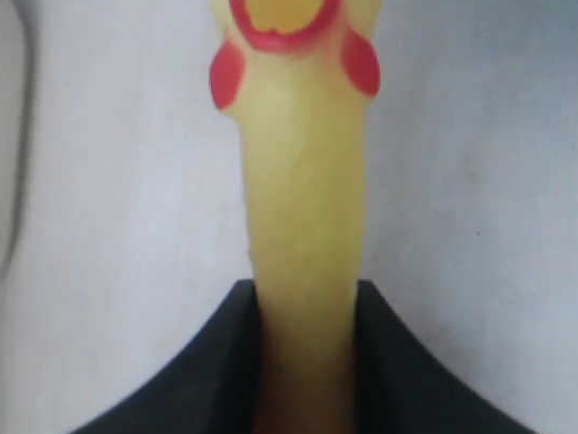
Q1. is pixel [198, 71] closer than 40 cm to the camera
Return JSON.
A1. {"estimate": true}

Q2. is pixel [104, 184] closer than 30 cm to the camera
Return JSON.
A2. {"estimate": true}

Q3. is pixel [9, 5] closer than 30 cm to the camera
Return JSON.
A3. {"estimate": true}

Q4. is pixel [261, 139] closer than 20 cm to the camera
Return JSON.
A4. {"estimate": true}

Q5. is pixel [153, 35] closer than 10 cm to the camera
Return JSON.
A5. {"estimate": false}

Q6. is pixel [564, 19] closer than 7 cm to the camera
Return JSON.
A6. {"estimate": false}

